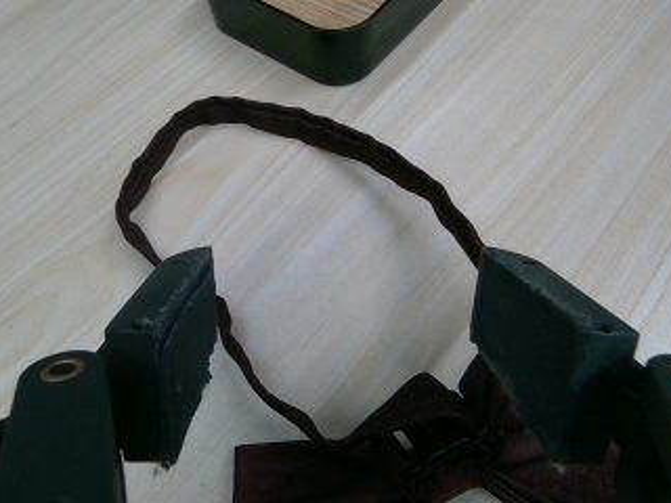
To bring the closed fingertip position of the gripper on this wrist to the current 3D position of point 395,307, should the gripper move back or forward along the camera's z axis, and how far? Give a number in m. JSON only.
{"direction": "forward", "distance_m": 0.051}

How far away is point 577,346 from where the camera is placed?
74 millimetres

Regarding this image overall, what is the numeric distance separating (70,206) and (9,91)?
89 mm

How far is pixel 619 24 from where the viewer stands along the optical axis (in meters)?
0.22

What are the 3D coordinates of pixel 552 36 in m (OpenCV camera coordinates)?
(0.102, -0.101, 0.219)

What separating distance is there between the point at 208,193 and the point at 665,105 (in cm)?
19.5

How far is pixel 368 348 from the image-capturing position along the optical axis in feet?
0.52

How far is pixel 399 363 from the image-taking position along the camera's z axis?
0.15 metres

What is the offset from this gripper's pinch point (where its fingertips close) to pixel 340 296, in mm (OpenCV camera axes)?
(-1, 10, 53)

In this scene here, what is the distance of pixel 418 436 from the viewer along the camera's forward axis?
0.12 metres

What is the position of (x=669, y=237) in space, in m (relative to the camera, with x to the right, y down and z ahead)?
(0.121, -0.005, 0.172)

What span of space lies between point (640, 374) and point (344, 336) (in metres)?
0.10

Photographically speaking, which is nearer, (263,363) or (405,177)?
(263,363)

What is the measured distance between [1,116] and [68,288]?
110 mm

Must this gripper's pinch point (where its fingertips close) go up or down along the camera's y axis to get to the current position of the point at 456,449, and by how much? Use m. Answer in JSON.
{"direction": "down", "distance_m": 0.045}

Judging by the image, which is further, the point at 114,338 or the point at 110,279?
the point at 110,279

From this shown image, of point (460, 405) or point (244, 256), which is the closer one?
point (460, 405)

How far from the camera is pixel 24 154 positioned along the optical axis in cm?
20.1

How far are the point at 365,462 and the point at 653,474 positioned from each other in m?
0.08

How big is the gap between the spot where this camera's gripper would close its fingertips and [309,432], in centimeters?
4.8

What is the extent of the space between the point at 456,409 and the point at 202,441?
8.3cm

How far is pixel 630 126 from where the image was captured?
19.5cm

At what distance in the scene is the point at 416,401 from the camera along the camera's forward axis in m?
0.12

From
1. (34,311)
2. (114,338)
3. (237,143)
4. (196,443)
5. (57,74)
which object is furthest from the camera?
(57,74)

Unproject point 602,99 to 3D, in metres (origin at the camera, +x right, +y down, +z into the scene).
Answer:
(0.114, -0.065, 0.201)

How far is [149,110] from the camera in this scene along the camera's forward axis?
0.21 metres

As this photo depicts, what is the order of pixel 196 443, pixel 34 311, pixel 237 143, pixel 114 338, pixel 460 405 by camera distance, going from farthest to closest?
pixel 237 143 > pixel 34 311 > pixel 196 443 > pixel 460 405 > pixel 114 338
